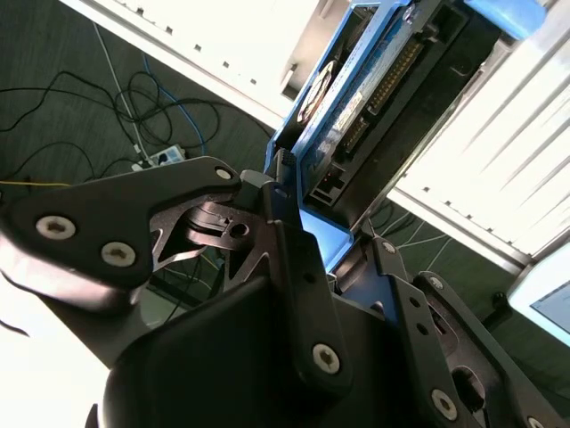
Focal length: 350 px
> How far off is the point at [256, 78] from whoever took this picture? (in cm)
The camera sees the point at [256, 78] at a depth of 45.0 centimetres.
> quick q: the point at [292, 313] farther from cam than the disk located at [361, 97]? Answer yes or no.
No
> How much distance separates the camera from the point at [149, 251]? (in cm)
The camera is separated from the point at [149, 251] by 7.2 centimetres.
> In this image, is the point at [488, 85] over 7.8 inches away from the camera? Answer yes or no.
Yes
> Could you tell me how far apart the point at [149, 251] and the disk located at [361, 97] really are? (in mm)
In the real scene, the point at [149, 251] and the disk located at [361, 97] are separated by 99 millimetres, point to point.
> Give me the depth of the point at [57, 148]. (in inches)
The point at [57, 148] lies at roughly 57.3 inches from the camera.
